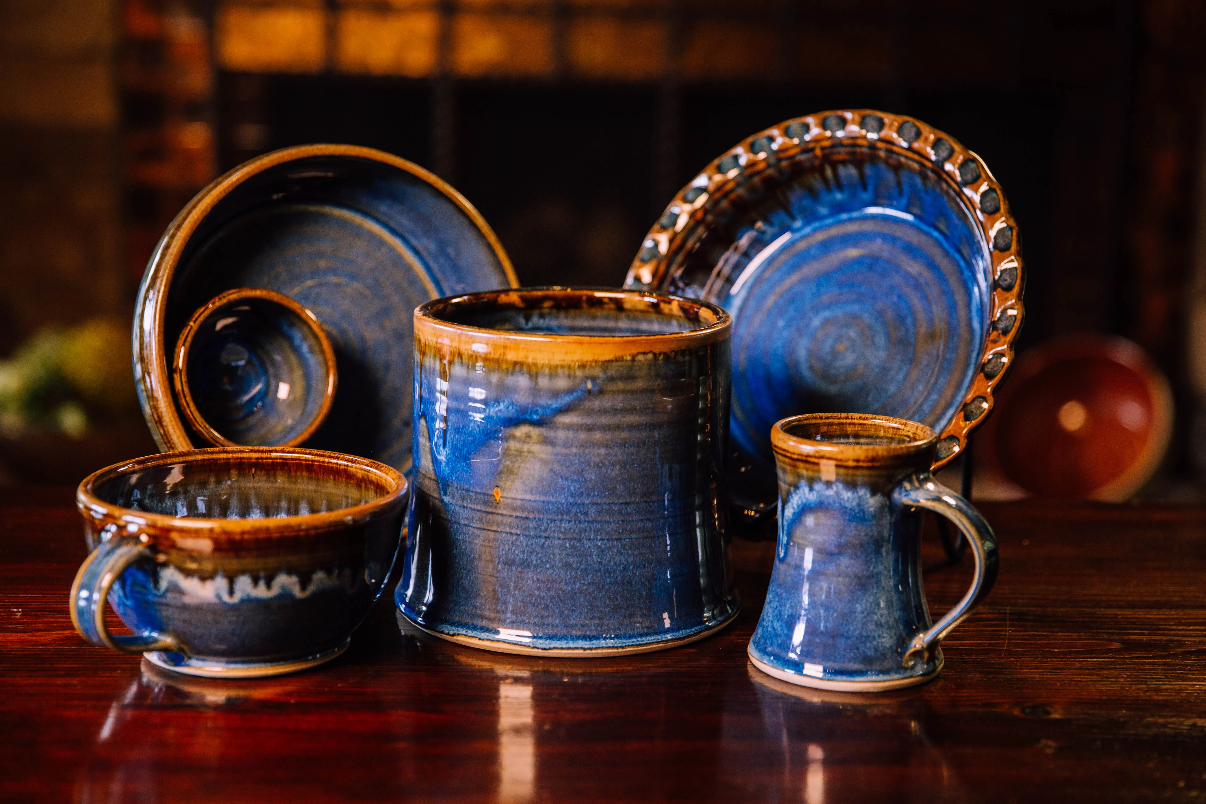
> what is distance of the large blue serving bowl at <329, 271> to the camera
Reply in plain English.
Its depth is about 0.902 metres.
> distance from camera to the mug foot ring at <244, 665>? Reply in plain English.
The camera is 0.732 metres from the mug foot ring at <244, 665>.
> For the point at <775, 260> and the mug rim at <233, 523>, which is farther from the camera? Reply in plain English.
My answer is the point at <775, 260>.
